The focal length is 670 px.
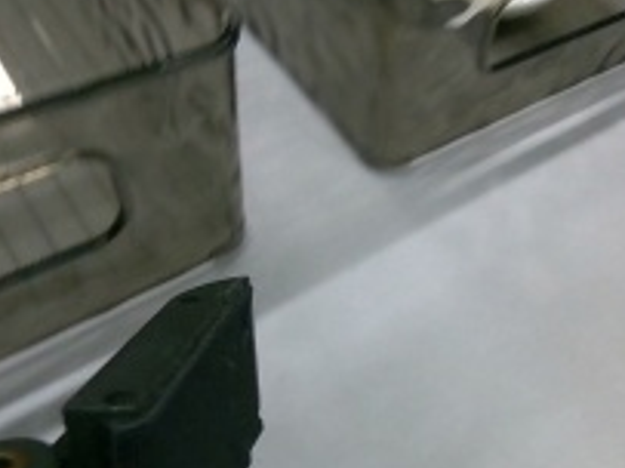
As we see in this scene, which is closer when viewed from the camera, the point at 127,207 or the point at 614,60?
the point at 127,207

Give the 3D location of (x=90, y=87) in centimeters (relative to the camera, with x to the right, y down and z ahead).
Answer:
(-4.1, -2.8, 13.8)

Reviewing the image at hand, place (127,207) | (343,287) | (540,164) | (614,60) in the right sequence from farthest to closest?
(614,60) → (540,164) → (343,287) → (127,207)

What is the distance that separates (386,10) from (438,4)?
14 millimetres

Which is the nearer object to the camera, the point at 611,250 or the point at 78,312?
the point at 78,312

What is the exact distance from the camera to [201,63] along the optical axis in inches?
5.77

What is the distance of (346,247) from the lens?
0.210 m

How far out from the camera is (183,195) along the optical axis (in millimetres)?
175

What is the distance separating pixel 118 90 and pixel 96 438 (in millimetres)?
87

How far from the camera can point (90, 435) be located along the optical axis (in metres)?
0.070

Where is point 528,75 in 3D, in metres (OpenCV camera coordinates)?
(0.076, -0.056, 0.230)

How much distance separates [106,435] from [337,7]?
0.159 meters

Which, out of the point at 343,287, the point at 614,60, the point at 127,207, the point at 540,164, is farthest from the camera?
the point at 614,60

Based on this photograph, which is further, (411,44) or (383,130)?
(383,130)

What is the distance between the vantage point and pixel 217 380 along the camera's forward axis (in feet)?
0.283

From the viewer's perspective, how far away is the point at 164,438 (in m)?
0.072

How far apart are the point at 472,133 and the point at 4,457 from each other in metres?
0.199

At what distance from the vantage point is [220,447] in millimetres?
87

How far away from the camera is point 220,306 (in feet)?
0.305

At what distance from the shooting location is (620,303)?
7.86 inches

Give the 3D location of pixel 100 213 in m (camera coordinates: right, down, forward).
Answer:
(-0.062, -0.006, 0.212)

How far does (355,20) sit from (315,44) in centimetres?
3.0

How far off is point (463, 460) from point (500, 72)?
0.125 meters
